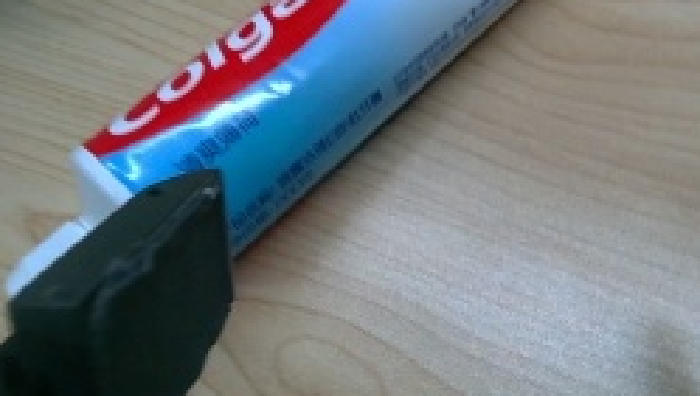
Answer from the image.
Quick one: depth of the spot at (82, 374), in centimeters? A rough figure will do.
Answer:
6 cm
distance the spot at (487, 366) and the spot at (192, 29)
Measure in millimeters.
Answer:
129 mm
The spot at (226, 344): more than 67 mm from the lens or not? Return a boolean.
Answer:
True
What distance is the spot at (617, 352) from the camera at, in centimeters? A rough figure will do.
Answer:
12 cm
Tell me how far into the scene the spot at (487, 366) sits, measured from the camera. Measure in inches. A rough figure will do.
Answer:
5 in
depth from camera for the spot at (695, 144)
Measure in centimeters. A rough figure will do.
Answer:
13 cm
